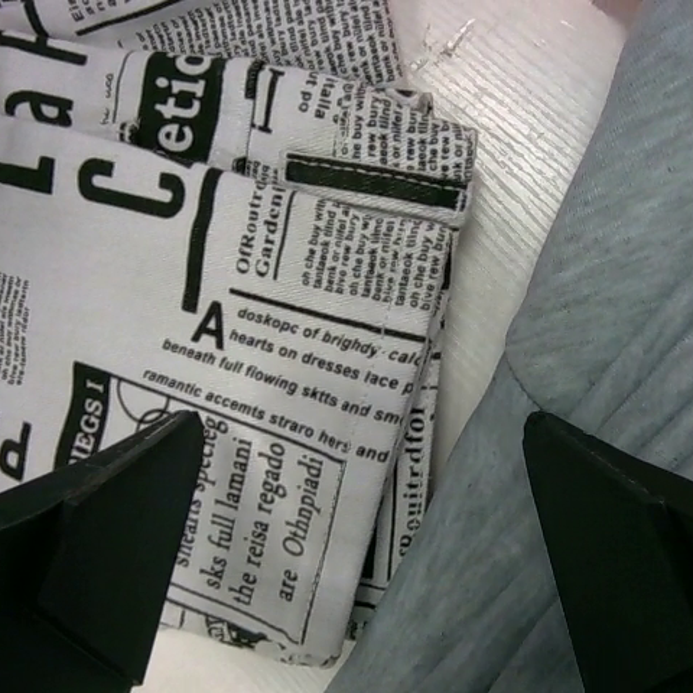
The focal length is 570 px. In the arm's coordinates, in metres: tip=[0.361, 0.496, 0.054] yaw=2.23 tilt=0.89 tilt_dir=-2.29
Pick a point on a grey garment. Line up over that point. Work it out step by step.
Grey garment: pixel (690, 176)
Going straight down, the gripper lands at: (373, 417)
Gap right in the image ≈ 0.083 m
Gap up in the image ≈ 0.063 m
Image right, in the arm's axes = (cos(yaw), sin(yaw)) = (cos(2.23), sin(2.23)) = (-0.612, 0.790)
Image up, in the arm's axes = (-sin(yaw), cos(yaw)) = (-0.790, -0.612)
Move = gap right × image right + gap up × image up = 0.083 × (-0.612, 0.790) + 0.063 × (-0.790, -0.612) = (-0.101, 0.027) m
Goal = tip + move = (0.361, 0.496) + (-0.101, 0.027) = (0.260, 0.523) m
Length of the move = √((-0.101)² + 0.027²) = 0.105 m
Lined up before the move (within 0.02 m)? 0.105 ≥ 0.02, so no
